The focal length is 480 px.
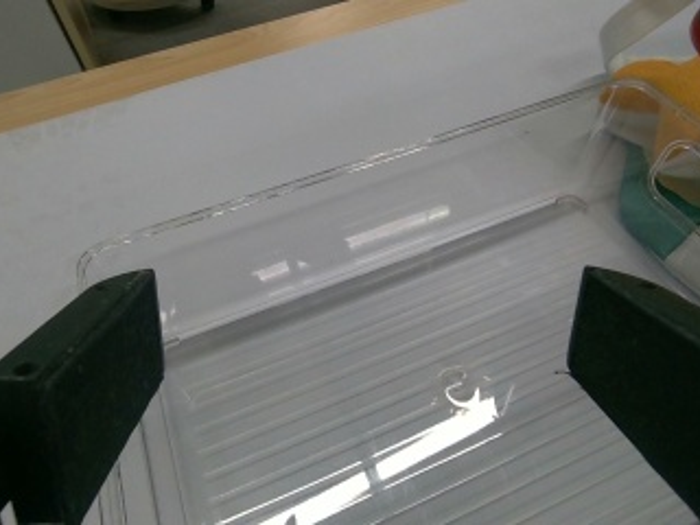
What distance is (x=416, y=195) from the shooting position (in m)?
0.294

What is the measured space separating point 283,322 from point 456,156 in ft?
0.528

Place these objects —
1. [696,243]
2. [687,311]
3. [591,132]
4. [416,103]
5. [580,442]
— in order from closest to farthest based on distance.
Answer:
[687,311]
[580,442]
[696,243]
[591,132]
[416,103]

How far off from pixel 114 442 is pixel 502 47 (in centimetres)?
41.1

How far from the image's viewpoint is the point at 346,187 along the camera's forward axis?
299 mm

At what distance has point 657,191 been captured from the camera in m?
0.257

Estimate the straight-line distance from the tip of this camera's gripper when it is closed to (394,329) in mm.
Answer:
128

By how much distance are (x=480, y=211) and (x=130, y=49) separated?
5.514 feet

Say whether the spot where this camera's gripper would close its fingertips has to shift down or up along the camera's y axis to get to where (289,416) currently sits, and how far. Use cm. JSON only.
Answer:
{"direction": "down", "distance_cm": 6.2}

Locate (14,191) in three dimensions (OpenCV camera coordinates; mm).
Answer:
(-226, -48, 302)

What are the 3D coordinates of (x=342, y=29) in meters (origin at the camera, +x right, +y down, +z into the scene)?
(-0.008, -0.223, 0.454)

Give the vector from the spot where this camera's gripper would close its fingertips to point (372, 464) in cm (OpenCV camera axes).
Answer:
(0.8, 7.7, 8.5)

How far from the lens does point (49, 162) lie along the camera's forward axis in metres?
0.318

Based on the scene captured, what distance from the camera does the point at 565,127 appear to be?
330mm

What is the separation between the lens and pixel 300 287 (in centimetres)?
25.3

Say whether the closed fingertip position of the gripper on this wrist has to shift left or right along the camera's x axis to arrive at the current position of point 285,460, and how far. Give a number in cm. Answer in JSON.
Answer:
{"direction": "left", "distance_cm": 2.9}

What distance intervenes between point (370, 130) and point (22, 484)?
303mm

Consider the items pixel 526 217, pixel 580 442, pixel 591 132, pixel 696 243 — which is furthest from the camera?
pixel 591 132

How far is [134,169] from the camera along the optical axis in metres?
0.312

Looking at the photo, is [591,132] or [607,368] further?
[591,132]

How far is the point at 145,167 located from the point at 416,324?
210 millimetres

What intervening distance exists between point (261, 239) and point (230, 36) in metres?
0.278

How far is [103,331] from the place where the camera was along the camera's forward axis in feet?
0.236

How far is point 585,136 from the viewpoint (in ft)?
1.061

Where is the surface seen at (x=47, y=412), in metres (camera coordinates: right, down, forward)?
(-0.040, 0.020, 0.059)

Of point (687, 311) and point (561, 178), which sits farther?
point (561, 178)

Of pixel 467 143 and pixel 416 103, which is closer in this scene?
pixel 467 143
